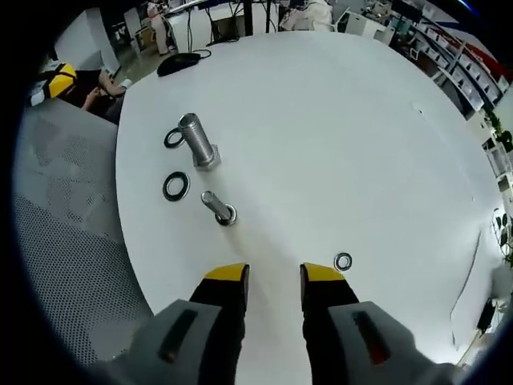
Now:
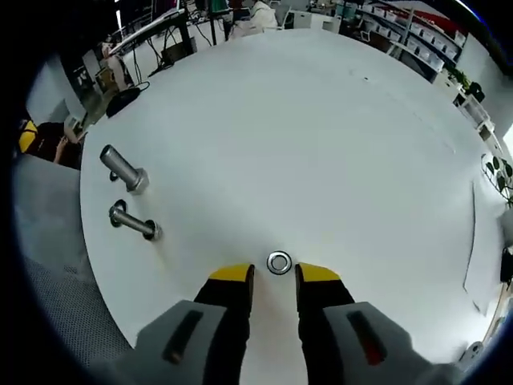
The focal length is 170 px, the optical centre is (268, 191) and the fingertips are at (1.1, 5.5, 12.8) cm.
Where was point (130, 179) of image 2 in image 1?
[203, 154]
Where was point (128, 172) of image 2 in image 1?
[204, 147]
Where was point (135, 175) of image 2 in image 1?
[210, 151]
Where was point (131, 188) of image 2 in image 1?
[201, 163]
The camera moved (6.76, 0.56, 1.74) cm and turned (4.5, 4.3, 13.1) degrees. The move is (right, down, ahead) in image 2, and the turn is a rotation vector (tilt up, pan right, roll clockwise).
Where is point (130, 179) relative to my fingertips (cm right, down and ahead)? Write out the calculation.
Same point in image 1: (203, 154)
Lens distortion: too large to triangulate
Estimated depth ≈ 13.8 cm
Right of the camera ≈ -15.0 cm
Down from the camera ≈ -1.3 cm
From the fingertips = (right, down, depth) − fingertips = (-15.0, -1.3, 13.8) − (1.1, 5.5, 12.8) = (-16.1, -6.8, 1.0) cm
Is that point where the fingertips would close? no
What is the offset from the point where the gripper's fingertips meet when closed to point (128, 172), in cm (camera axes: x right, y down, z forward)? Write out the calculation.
Same point in image 1: (204, 147)
Lens distortion: too large to triangulate
Estimated depth ≈ 13.3 cm
Right of the camera ≈ -14.8 cm
Down from the camera ≈ -1.9 cm
From the fingertips = (right, down, depth) − fingertips = (-14.8, -1.9, 13.3) − (1.1, 5.5, 12.8) = (-15.9, -7.4, 0.5) cm
Is that point where the fingertips would close? no
